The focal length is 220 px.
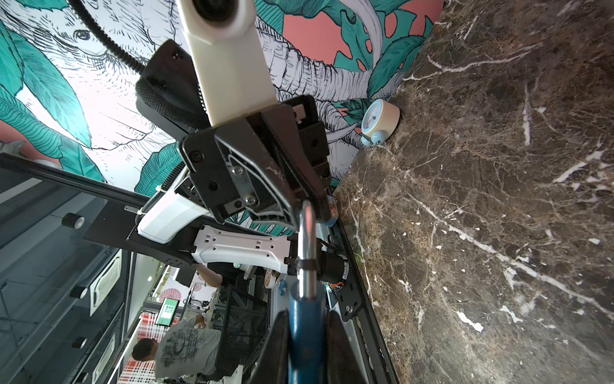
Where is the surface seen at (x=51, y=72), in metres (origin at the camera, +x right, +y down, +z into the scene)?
(-0.606, -0.284, 0.514)

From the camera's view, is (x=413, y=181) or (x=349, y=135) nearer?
(x=413, y=181)

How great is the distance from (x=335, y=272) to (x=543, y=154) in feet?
1.206

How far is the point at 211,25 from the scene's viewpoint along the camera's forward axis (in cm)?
10.6

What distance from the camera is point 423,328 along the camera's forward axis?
30.3 centimetres

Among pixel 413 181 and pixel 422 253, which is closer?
pixel 422 253

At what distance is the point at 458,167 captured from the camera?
1.086 feet

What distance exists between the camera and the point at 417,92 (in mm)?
474

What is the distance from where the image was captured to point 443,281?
29.9 cm

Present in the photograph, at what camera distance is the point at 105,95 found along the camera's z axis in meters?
0.551

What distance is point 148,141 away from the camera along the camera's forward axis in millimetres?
623

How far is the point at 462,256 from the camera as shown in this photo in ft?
0.936

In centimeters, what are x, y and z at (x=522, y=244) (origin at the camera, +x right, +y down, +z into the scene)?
(23.7, 4.6, 23.3)

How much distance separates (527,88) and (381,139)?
26.0 cm

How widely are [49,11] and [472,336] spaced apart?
3.039 ft

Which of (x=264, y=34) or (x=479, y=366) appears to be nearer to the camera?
(x=479, y=366)

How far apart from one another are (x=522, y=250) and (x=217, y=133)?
31.8 cm
